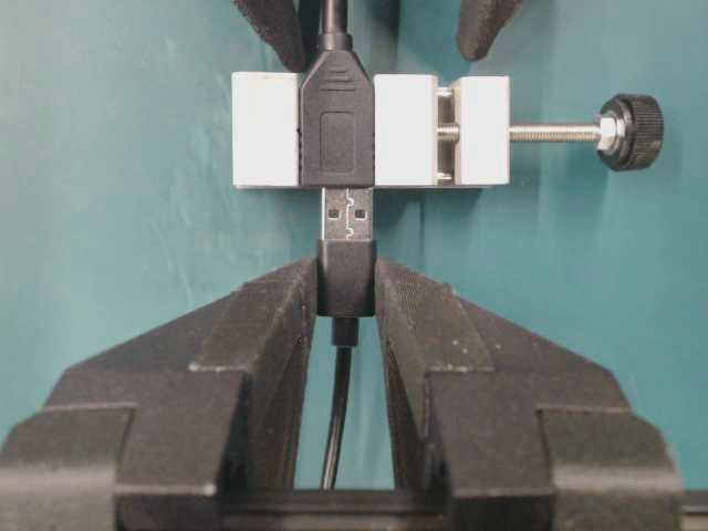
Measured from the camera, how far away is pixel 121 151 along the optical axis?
16.8 centimetres

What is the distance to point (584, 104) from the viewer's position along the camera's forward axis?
7.26 inches

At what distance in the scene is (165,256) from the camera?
6.75 inches

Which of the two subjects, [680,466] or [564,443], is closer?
[564,443]

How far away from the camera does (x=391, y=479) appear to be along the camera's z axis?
18.5 cm

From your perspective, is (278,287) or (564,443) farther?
(278,287)

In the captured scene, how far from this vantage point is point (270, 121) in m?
0.147

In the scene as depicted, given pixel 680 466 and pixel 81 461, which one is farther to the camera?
pixel 680 466

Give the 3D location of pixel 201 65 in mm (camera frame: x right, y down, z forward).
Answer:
(-35, -50, 169)

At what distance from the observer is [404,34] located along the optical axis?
17.6cm

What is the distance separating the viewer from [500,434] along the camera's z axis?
7.2cm

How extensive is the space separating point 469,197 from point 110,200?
0.287 ft

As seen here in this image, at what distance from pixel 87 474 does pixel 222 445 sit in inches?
0.49

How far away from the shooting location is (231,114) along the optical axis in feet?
0.562

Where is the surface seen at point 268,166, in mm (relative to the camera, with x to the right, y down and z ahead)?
(-17, -23, 148)

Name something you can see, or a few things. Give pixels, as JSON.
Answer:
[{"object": "USB cable", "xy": [345, 278]}]

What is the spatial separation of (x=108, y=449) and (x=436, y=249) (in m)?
0.124

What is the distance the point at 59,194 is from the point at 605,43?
140 millimetres
